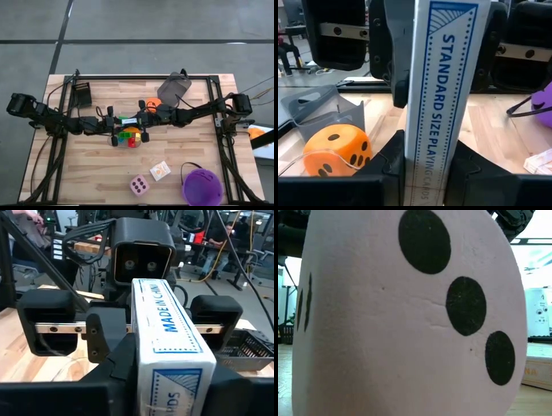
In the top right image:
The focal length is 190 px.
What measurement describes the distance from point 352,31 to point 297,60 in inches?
177.58

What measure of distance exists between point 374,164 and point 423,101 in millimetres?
28

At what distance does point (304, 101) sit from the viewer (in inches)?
19.06

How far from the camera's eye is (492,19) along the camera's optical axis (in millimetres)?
112

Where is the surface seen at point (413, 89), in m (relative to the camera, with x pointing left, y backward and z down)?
(0.001, -0.061, -0.004)

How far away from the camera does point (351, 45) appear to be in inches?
5.66

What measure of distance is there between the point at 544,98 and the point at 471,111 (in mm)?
158

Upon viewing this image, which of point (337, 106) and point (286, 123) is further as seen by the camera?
point (337, 106)

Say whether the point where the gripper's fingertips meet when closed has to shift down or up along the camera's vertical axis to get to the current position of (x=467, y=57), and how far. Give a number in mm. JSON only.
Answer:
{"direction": "up", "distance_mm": 34}

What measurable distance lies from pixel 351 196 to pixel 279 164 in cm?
40.7

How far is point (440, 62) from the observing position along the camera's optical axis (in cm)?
5.7

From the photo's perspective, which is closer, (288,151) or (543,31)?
(543,31)

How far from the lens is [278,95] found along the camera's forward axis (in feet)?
9.621

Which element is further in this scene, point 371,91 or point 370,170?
point 371,91

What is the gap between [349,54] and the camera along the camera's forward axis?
14.7 cm

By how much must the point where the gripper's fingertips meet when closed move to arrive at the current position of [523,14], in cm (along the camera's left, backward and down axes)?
(-6.7, -1.5, -7.8)

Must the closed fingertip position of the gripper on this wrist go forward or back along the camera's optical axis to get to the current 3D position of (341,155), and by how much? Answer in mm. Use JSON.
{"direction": "forward", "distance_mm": 141}

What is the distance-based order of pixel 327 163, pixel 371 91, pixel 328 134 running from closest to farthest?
1. pixel 327 163
2. pixel 328 134
3. pixel 371 91

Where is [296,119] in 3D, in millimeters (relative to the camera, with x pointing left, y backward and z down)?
(301, -451, 41)

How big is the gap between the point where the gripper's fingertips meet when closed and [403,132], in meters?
0.014

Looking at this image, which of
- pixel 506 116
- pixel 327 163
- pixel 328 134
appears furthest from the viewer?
pixel 506 116

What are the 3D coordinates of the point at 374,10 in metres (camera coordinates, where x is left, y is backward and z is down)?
(0.025, -0.112, -0.057)

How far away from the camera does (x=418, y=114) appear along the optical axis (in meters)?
0.065

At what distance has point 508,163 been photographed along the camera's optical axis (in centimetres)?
32.6

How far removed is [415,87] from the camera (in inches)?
2.38

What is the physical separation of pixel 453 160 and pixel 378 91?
585 millimetres

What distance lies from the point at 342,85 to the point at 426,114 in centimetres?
67.7
